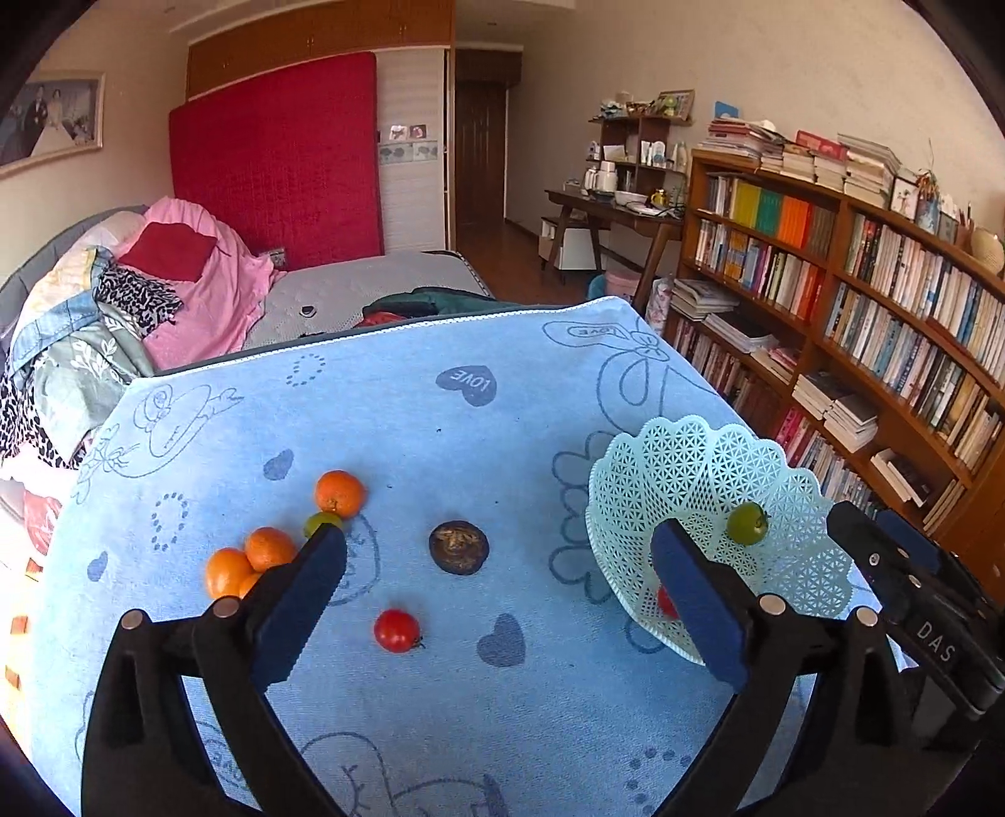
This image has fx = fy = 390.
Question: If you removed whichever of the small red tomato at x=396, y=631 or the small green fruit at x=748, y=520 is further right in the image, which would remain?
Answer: The small red tomato.

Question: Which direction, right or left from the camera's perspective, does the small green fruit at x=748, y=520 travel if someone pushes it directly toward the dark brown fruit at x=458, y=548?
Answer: Left.

